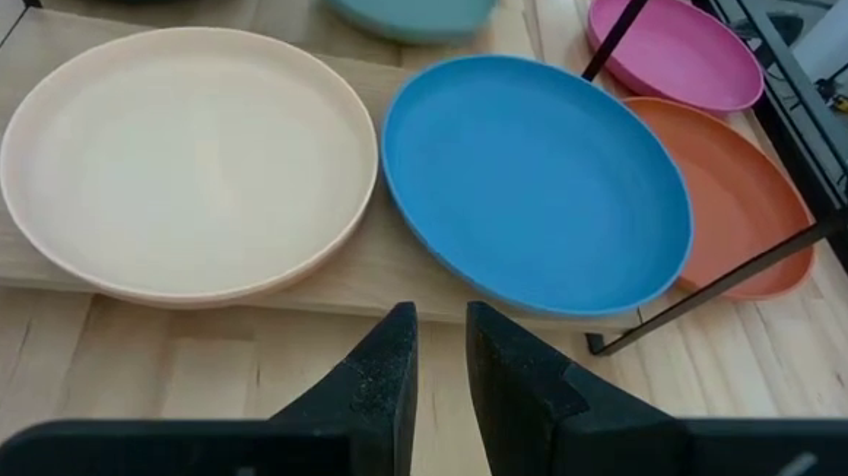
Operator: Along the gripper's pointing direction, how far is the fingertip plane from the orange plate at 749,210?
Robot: 28.8 cm
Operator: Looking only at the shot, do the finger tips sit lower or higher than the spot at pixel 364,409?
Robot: higher
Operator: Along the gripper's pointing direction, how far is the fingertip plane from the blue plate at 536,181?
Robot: 20.7 cm
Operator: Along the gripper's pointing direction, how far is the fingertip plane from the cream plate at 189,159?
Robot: 17.2 cm
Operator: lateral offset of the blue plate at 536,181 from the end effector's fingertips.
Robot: right by 7.7 cm
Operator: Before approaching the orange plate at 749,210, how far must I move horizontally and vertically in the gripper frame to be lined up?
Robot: right by 28.7 cm, down by 6.4 cm
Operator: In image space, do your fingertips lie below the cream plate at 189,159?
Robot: yes
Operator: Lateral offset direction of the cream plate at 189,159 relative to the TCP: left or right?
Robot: left
